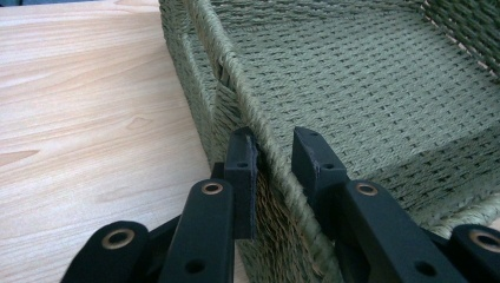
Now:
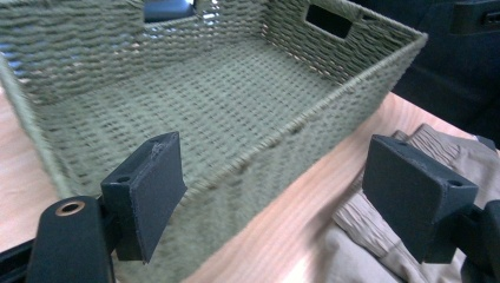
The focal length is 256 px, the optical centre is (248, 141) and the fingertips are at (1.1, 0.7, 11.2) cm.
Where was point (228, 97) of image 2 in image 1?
[371, 75]
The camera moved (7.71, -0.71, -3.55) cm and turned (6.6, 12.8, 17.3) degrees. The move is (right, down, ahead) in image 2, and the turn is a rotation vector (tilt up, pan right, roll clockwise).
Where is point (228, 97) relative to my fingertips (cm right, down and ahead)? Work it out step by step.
Match in image 1: (371, 75)
Lens distortion: small
With the camera's turn undone = (371, 75) rotated by (-6.6, -12.8, -17.3) degrees = (287, 87)
Disparity in x = 287 - 228 = 59 px
Pixels from centre = 287 - 248 = 39 px
Depth = (focal length * move right - pixels from centre * move ahead) / disparity = (256 * 7.71 - 39 * (-3.55)) / 59 = (1973.76 - (-138.45)) / 59 = 2112.21 / 59 = 35.8 cm
Right of the camera = (x - centre x) * depth / focal length = (228 - 248) * 35.8 / 256 = -2.8 cm
Down from the camera = (y - centre y) * depth / focal length = (97 - 141) * 35.8 / 256 = -6.2 cm
From the fingertips = (right, down, depth) - fingertips = (-2.8, -6.2, 35.8) - (1.1, 0.7, 11.2) = (-3.9, -6.9, 24.6) cm
Between the fingers? no
